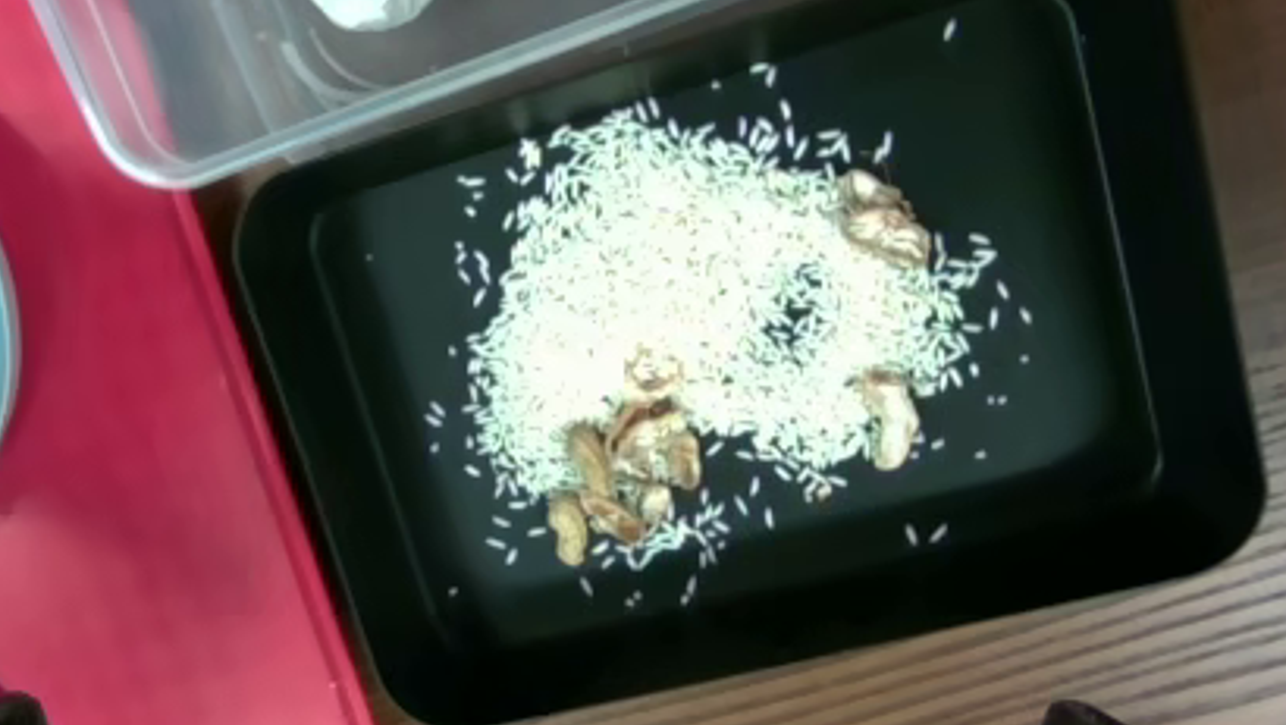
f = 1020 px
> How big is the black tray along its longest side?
10.9 inches
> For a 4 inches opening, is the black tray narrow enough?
no
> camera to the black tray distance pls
12.0 inches
